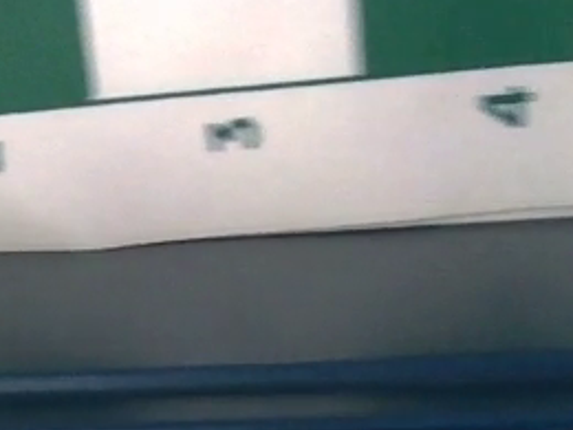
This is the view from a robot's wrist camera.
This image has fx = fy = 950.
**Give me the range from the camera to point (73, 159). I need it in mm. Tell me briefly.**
135 mm.

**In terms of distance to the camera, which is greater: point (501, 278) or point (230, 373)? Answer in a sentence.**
It would be point (501, 278).

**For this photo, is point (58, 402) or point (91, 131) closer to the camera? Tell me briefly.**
Looks like point (58, 402).

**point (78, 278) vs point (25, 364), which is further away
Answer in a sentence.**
Point (78, 278) is farther.

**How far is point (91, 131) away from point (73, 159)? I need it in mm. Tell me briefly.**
Approximately 5 mm.

